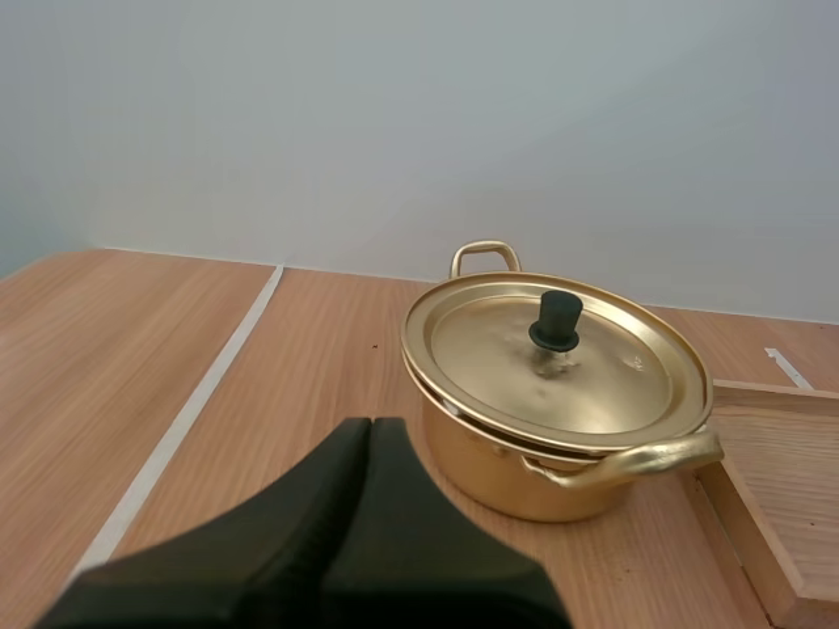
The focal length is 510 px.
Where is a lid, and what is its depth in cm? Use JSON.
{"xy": [574, 370], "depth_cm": 26.4}
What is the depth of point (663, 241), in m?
0.46
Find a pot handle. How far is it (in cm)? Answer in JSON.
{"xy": [481, 245], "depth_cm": 35.8}
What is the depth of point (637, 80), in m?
0.39
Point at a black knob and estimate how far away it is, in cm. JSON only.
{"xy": [552, 333], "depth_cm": 27.5}
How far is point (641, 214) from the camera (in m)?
0.45
